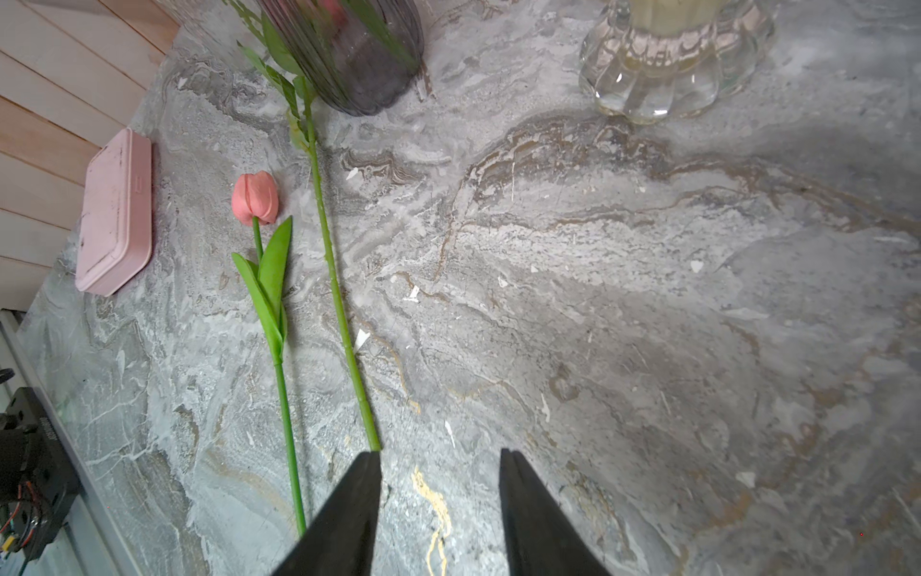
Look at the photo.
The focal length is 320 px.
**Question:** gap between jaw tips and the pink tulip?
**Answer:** ~10.4 inches

